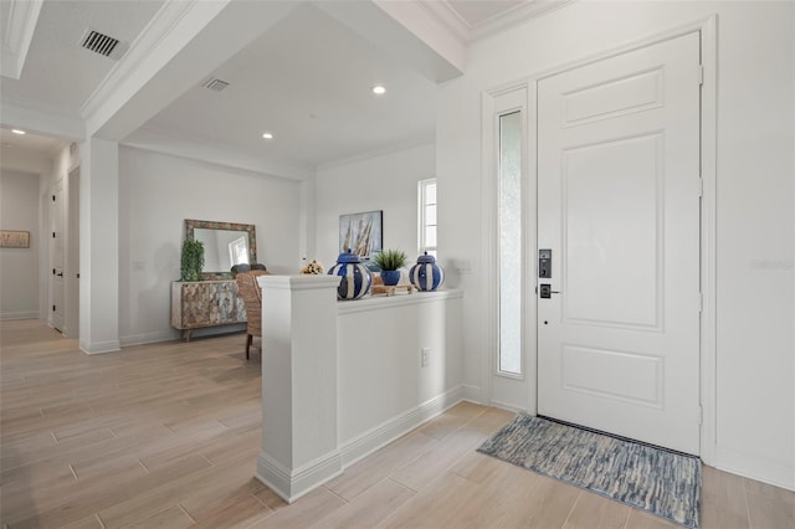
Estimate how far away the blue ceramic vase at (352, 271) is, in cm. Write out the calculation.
Edges: (340, 253), (360, 298)
Physical size: about 28.6 cm
Size in the image = sqrt((360 - 340)^2 + (298 - 253)^2) = 49 px
Focal length: about 380 px
Depth = focal length * physical size / size in the image = 380 * 28.6 / 49 = 221.8 cm
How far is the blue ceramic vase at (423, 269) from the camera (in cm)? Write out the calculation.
Edges: (426, 251), (426, 292)
Physical size: about 30.7 cm
Size in the image = 292 - 251 = 41 px
Depth = focal length * physical size / size in the image = 380 * 30.7 / 41 = 284.5 cm
